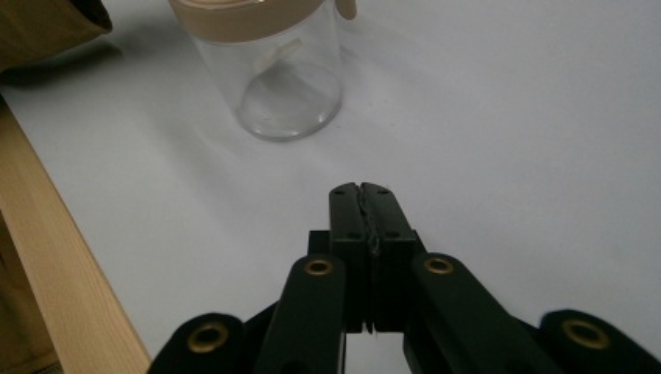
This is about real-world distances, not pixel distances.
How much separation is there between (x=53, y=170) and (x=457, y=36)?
30.1cm

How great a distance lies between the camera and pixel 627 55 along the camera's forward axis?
222 millimetres

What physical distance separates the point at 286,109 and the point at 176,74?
126mm

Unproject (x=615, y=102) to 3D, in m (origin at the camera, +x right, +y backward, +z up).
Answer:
(0.174, -0.205, 0.052)

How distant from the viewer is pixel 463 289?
0.206 feet

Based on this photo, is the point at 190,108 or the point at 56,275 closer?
the point at 56,275

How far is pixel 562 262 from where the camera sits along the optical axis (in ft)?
0.54

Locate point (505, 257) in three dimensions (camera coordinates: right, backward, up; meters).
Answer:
(0.087, -0.167, -0.035)

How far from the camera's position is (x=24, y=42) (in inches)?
10.02

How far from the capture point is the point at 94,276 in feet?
0.62

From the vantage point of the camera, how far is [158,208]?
206 millimetres

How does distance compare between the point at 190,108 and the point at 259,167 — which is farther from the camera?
the point at 190,108

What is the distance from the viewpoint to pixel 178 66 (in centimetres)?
26.9

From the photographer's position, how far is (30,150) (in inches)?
9.56

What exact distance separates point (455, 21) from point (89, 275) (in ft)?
0.98

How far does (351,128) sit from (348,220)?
0.456 feet

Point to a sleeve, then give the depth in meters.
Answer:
(47,24), 0.247 meters

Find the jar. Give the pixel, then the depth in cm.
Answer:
[273, 77], 17.1 cm

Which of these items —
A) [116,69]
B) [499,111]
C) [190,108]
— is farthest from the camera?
[116,69]
